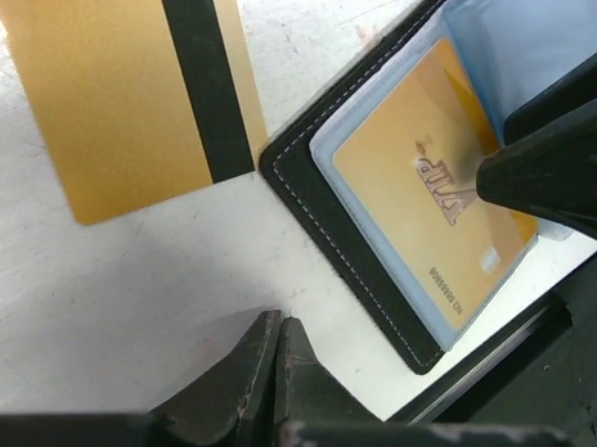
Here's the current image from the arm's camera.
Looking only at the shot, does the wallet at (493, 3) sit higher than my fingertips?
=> Yes.
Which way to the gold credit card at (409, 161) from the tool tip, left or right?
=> Right.
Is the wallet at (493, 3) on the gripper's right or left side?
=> Right.
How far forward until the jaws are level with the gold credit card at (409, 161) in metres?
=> Approx. 0.045 m.
